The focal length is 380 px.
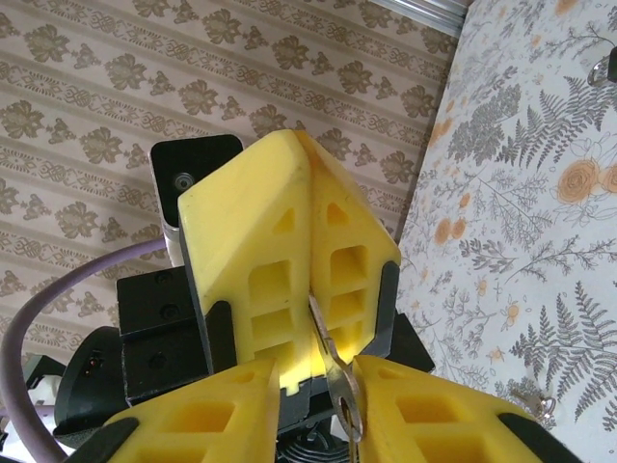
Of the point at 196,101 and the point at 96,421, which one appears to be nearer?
the point at 96,421

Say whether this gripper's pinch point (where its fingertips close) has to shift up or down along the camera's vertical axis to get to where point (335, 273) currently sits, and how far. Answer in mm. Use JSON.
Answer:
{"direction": "up", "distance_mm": 26}

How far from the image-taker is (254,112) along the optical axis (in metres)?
0.72

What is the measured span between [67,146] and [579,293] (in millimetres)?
776

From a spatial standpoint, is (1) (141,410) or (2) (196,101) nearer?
(1) (141,410)

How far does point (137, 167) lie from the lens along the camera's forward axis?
27.07 inches

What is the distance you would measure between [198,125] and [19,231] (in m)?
0.36

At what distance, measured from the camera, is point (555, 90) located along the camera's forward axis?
38.8cm

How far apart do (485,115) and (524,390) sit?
0.36 m

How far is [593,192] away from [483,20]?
441 mm

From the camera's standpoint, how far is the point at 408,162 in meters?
0.76

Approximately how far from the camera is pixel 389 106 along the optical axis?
2.480ft

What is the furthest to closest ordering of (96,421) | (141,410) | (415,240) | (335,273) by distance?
(415,240), (96,421), (335,273), (141,410)

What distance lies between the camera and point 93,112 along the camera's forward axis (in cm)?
67.4

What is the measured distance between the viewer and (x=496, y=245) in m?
0.41

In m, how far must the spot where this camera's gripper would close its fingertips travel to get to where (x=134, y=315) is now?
0.07

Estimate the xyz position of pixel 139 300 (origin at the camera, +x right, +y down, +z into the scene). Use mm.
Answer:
(-60, 24, 132)

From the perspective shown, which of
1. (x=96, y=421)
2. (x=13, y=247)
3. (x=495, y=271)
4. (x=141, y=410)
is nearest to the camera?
(x=141, y=410)

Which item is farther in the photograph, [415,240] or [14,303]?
[14,303]

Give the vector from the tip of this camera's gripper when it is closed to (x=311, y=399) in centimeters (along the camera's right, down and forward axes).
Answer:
(-0.1, 1.6, 2.2)

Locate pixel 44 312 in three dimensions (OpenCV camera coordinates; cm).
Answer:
(-47.8, 14.5, 66.7)

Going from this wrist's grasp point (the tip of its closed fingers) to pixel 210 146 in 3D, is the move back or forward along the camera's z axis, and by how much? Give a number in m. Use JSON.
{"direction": "forward", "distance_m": 0.078}

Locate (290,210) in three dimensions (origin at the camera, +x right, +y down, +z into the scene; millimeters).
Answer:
(-4, -4, 76)

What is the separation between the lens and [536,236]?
0.35 metres

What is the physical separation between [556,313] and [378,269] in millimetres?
289

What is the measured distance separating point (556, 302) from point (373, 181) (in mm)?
478

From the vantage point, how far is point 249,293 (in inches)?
3.17
